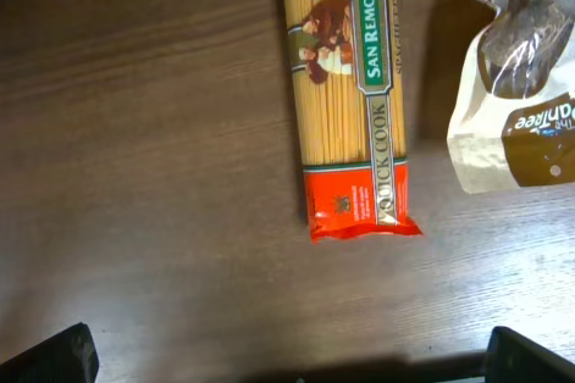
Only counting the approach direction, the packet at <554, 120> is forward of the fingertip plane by 0.22 m.
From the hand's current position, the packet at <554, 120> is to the right.
